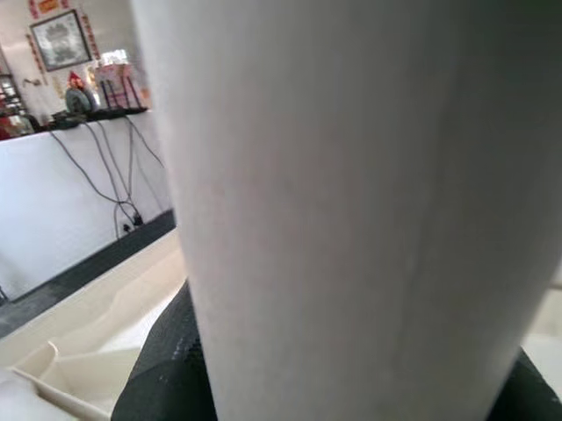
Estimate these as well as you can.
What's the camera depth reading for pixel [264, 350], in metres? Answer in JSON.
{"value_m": 0.057}
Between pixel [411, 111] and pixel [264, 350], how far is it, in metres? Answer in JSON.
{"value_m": 0.042}
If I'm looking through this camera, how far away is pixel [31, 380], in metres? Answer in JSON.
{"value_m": 0.272}
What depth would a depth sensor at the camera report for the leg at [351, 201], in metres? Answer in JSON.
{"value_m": 0.046}
